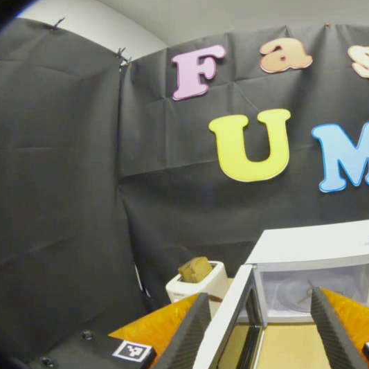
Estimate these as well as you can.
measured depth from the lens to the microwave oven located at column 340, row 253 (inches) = 15.0
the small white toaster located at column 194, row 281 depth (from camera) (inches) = 24.6
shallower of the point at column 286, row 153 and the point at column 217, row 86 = point at column 286, row 153
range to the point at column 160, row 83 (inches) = 42.1
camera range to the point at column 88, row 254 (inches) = 33.0
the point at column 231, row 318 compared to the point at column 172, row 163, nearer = point at column 231, row 318
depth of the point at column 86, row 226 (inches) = 34.1
